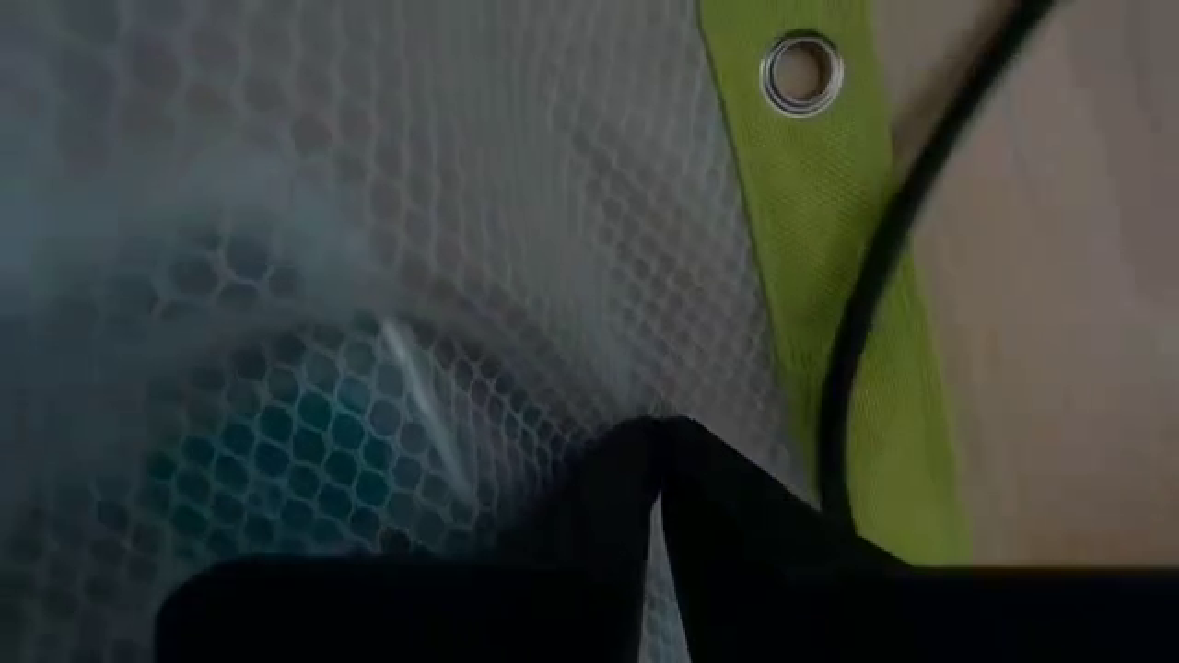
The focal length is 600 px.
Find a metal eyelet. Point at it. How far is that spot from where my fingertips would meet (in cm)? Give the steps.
Where the fingertips would meet: pixel (651, 436), depth ≈ 10.9 cm
Metal eyelet: pixel (813, 45), depth ≈ 10.8 cm
Forward = object depth - fingertip depth = 10.8 - 10.9 = -0.1 cm
Right of the fingertips ≈ 2.9 cm
Down from the fingertips ≈ -7.1 cm
Straight-line distance = sqrt(forward^2 + right^2 + down^2) = sqrt((-0.1)^2 + 2.9^2 + (-7.1)^2) = 7.7 cm
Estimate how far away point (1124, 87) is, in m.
0.109
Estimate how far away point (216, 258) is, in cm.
8.0
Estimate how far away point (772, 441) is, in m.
0.122
